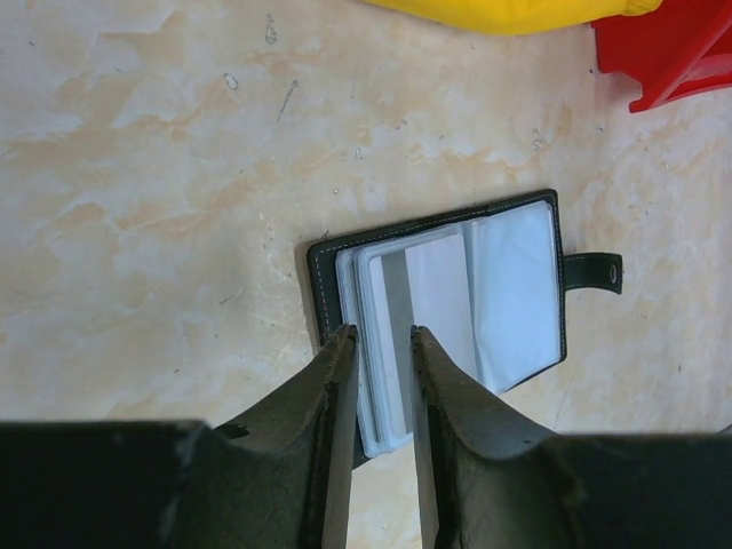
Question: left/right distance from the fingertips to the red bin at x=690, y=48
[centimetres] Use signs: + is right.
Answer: 14.6

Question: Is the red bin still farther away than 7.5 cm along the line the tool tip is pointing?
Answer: Yep

